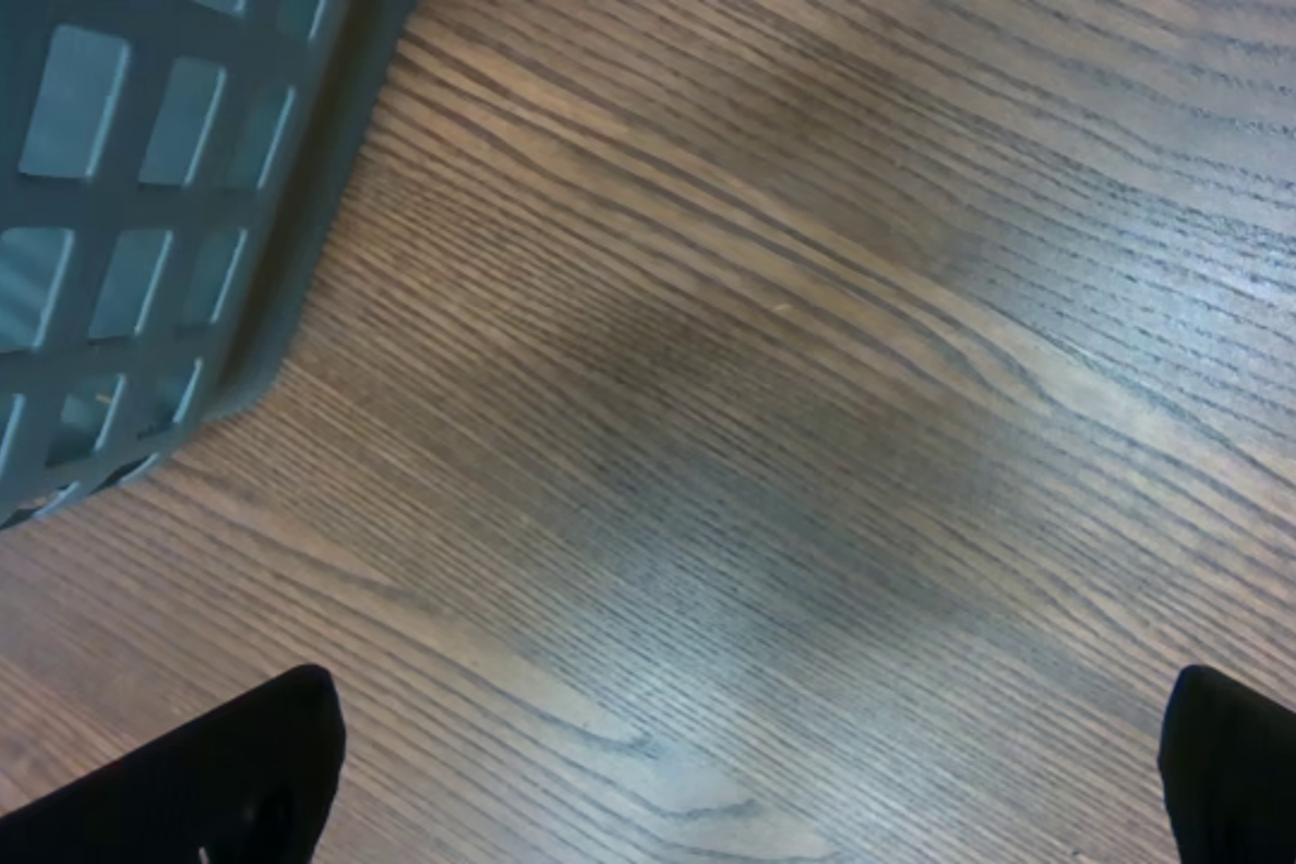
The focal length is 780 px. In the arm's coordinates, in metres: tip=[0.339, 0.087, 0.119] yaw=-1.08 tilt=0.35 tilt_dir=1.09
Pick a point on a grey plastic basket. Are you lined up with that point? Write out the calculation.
Grey plastic basket: pixel (90, 370)
Where the gripper would land: (829, 480)
Gap right in the image ≈ -0.153 m
Gap up in the image ≈ 0.033 m
Image right, in the arm's axes = (cos(yaw), sin(yaw)) = (cos(-1.08), sin(-1.08)) = (0.471, -0.882)
Image up, in the arm's axes = (-sin(yaw), cos(yaw)) = (0.882, 0.471)
Move = gap right × image right + gap up × image up = -0.153 × (0.471, -0.882) + 0.033 × (0.882, 0.471) = (-0.043, 0.150) m
Goal = tip + move = (0.339, 0.087) + (-0.043, 0.150) = (0.296, 0.237) m
Length of the move = √((-0.043)² + 0.150²) = 0.156 m
Lined up (within 0.02 m)? 0.156 ≥ 0.02, so no
